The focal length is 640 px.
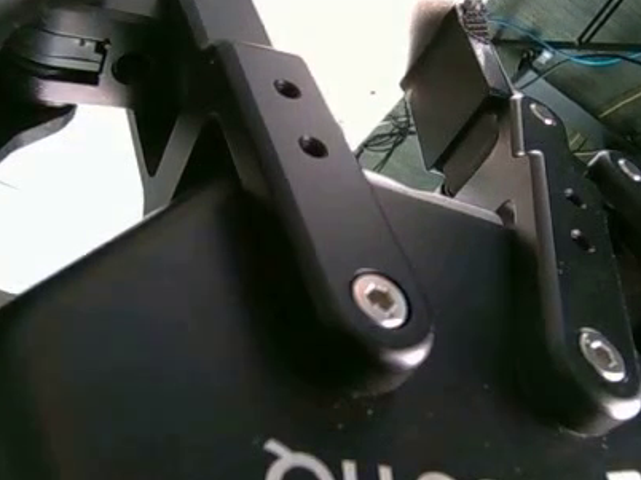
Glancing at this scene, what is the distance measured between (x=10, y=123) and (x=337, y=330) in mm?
75

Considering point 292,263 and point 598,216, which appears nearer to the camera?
point 292,263

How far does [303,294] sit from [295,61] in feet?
0.143

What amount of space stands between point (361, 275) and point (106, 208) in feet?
1.497

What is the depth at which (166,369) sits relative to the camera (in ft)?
0.214

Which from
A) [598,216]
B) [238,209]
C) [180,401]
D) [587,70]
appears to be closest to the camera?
[180,401]

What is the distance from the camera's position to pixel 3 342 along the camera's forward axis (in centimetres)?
6.1

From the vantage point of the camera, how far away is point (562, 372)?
3.03 inches

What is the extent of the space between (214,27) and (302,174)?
0.110 feet

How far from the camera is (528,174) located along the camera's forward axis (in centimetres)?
10.6

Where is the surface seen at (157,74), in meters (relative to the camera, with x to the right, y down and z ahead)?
(-0.029, -0.030, 0.114)

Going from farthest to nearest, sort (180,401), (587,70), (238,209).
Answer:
(587,70) > (238,209) > (180,401)

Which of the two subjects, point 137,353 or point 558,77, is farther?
point 558,77

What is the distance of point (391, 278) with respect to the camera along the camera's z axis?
7.4 cm

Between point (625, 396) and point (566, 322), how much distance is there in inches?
0.44

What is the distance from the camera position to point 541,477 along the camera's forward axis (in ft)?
0.241

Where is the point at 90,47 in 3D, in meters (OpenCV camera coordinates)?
(-0.039, -0.033, 0.107)

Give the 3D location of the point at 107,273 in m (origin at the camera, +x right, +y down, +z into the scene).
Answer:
(-0.023, 0.004, 0.070)

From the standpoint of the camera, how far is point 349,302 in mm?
69

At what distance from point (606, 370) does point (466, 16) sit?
10.1cm

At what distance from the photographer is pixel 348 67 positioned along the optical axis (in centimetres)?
15.7

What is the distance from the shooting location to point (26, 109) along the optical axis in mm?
109

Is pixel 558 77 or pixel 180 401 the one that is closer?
pixel 180 401
